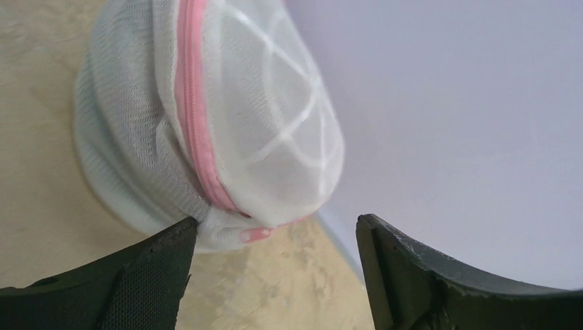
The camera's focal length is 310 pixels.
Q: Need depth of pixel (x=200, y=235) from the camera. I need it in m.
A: 0.155
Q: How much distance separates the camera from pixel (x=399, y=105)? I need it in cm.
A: 26.9
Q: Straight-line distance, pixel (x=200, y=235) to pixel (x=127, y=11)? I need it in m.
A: 0.103
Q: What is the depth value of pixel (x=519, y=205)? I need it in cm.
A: 30.4
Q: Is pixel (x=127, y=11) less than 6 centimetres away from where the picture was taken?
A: no
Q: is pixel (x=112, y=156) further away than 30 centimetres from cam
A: no
